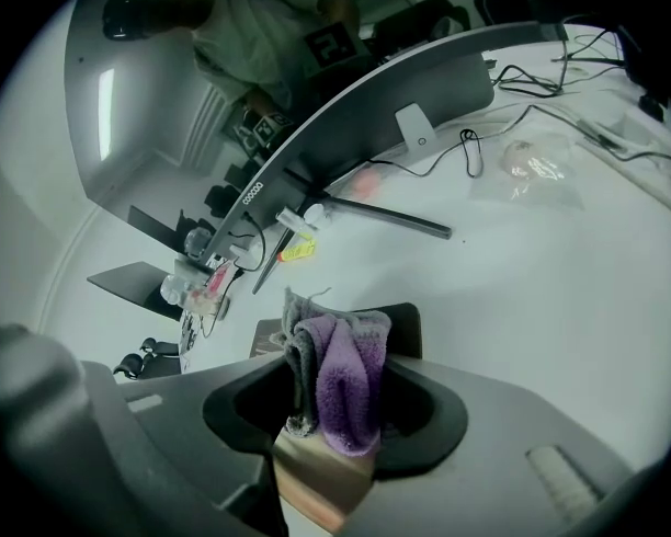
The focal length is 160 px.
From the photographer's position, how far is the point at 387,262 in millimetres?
144

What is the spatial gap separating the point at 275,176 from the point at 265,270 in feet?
0.609

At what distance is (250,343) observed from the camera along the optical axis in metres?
0.240

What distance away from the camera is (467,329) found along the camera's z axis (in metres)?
0.081

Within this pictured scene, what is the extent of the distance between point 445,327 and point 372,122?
0.240 meters

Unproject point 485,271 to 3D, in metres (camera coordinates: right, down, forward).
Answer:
(0.098, 0.002, 0.087)

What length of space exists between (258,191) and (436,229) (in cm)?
18.6

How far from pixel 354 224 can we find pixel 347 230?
0.013m

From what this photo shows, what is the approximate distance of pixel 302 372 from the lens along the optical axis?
0.088 metres

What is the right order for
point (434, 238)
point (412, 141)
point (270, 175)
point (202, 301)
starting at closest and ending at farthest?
point (434, 238) → point (270, 175) → point (412, 141) → point (202, 301)

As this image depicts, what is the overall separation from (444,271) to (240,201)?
22.8 centimetres

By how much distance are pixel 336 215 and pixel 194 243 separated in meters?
0.410

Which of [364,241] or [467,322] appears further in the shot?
[364,241]

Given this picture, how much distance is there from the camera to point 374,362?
0.086 m

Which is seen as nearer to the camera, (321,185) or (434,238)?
(434,238)

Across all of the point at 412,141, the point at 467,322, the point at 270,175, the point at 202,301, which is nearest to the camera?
the point at 467,322

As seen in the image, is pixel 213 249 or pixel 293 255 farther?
pixel 213 249

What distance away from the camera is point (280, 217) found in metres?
0.224

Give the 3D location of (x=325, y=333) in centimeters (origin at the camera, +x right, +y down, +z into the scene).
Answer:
(-0.6, 3.9, 9.5)

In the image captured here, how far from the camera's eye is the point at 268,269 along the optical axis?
0.978ft

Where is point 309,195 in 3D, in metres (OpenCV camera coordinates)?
(-0.042, -0.119, 0.255)

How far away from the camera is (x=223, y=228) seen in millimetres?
233

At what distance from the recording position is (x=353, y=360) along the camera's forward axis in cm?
7.9
